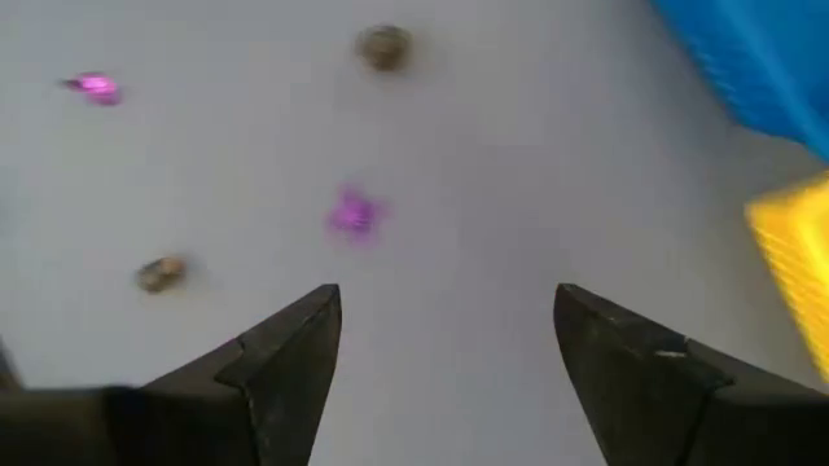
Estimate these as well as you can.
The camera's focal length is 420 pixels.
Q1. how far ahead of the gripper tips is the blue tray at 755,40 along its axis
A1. 4.6 cm

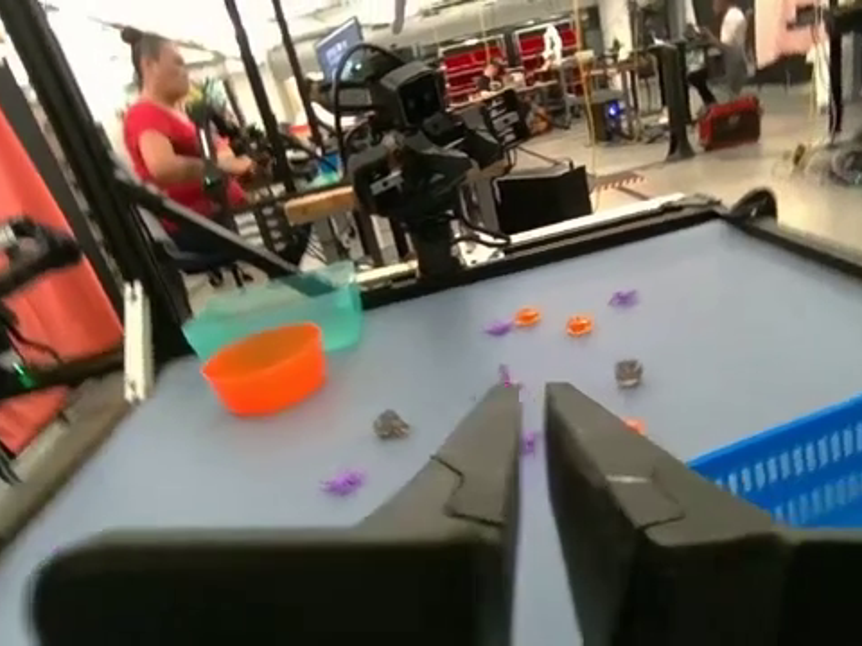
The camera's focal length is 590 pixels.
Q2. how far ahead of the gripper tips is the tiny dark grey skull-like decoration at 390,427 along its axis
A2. 29.1 cm

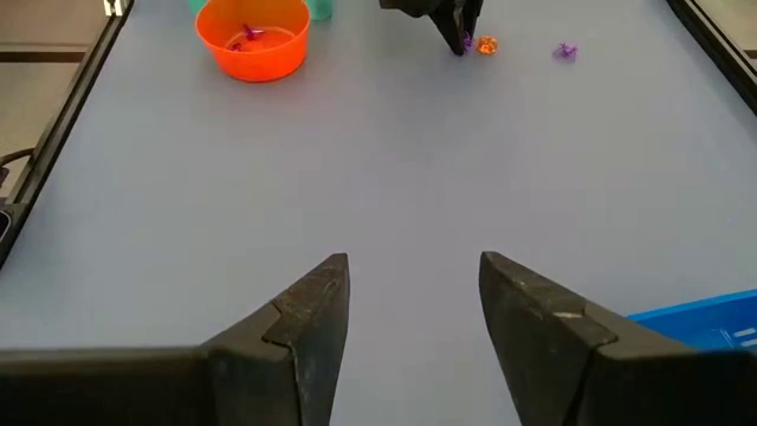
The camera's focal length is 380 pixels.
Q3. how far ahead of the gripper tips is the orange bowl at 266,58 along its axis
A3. 31.4 cm

